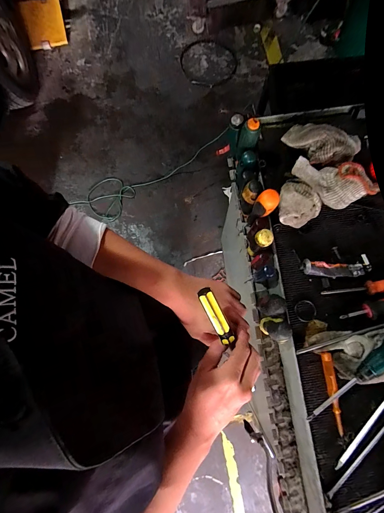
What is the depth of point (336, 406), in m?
0.370
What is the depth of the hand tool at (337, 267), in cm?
40.9
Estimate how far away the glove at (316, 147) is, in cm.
40.8
